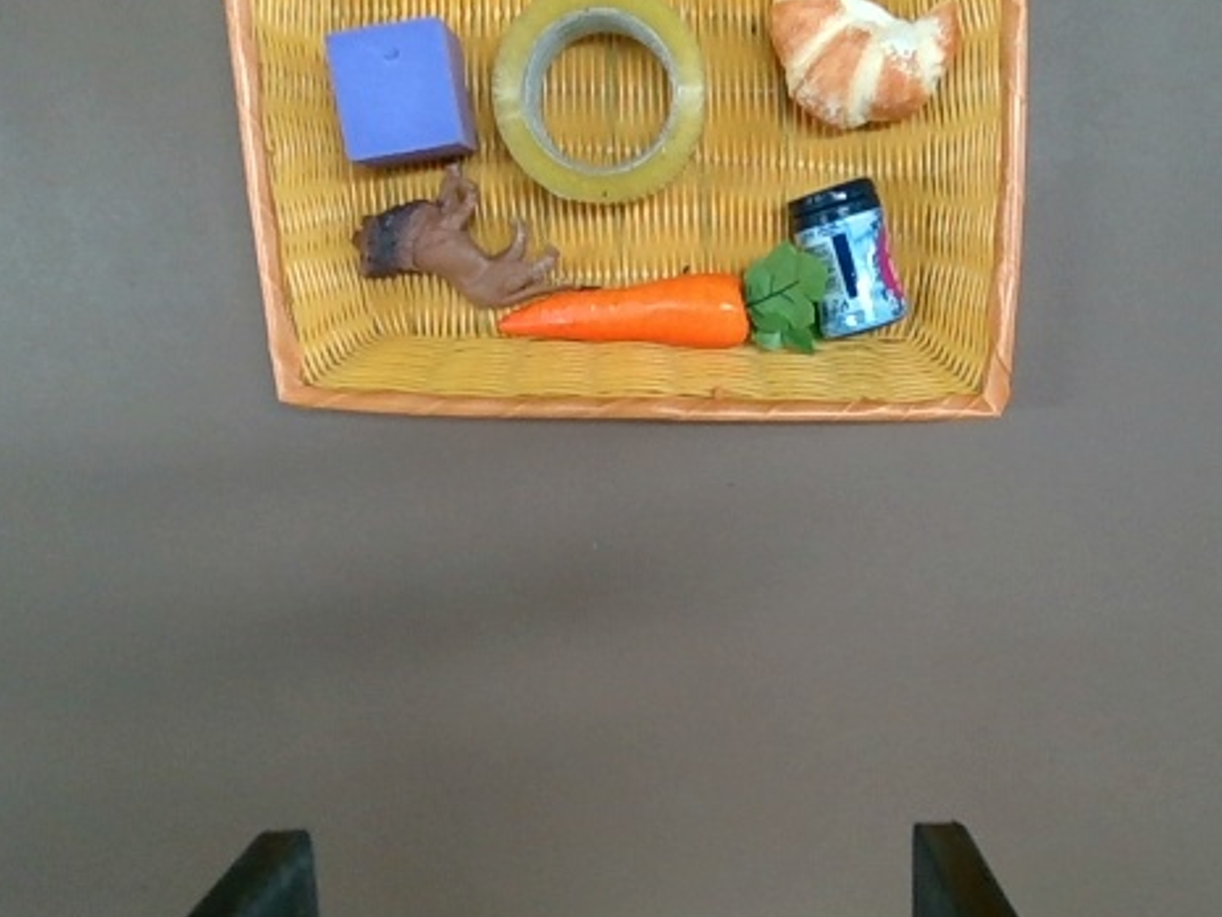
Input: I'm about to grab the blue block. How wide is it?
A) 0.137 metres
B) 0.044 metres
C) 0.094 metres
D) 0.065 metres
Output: D
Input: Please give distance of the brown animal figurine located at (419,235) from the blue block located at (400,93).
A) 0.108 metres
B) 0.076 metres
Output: B
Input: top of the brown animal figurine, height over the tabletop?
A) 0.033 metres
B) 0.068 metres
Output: A
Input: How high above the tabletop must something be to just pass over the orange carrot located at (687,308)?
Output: 0.031 metres
